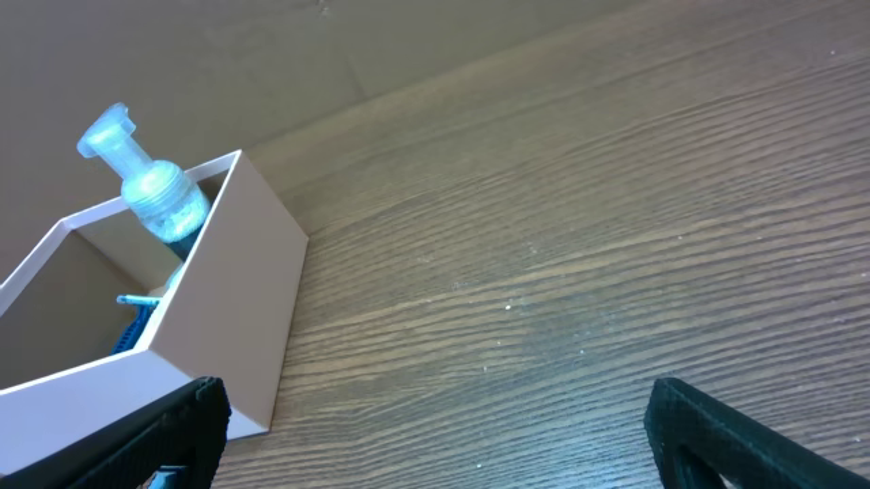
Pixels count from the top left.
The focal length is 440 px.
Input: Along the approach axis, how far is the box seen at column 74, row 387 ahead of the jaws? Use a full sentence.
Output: Along where the gripper points, the separation between its tips and the box seen at column 74, row 387 is 10.1 cm.
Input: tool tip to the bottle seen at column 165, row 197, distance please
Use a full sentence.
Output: The bottle seen at column 165, row 197 is located 28.4 cm from the end effector's fingertips.
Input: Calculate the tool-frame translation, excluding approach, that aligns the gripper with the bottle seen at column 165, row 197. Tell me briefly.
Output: You'd move 18.5 cm to the left and 2.6 cm down.
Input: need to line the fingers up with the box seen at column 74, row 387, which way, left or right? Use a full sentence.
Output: To line up with the box seen at column 74, row 387, the gripper must shift left.
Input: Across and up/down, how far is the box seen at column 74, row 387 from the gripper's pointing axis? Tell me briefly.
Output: Go 18.5 cm to the left and 9.1 cm down.
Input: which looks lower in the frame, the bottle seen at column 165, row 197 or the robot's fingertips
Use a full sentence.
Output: In the frame, the robot's fingertips appear lower than the bottle seen at column 165, row 197.
